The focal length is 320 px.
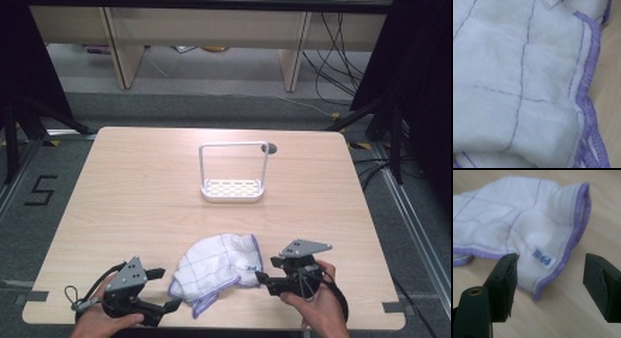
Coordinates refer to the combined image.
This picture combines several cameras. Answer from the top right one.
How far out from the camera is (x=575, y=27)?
194mm

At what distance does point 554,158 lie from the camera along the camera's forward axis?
0.450ft

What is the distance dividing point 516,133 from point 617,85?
112 millimetres

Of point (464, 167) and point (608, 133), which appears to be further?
point (608, 133)

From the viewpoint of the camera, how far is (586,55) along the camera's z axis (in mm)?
186

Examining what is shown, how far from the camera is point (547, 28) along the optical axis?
191mm

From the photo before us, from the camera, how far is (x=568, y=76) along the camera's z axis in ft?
0.571

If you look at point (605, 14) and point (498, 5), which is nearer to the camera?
point (498, 5)

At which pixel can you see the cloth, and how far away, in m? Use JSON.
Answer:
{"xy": [486, 76], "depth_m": 0.159}

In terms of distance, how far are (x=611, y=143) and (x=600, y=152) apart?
0.048ft

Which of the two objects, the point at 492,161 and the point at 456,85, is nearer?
the point at 492,161

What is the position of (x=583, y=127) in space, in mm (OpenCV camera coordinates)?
(22, 21, 161)

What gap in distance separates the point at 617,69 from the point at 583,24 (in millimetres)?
54

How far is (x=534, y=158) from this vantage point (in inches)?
5.22

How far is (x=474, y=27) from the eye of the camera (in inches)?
7.42

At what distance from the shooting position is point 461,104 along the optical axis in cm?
14.0

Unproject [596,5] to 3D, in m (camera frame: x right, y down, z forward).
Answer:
(0.043, -0.057, 0.249)

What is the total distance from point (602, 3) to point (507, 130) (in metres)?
0.158
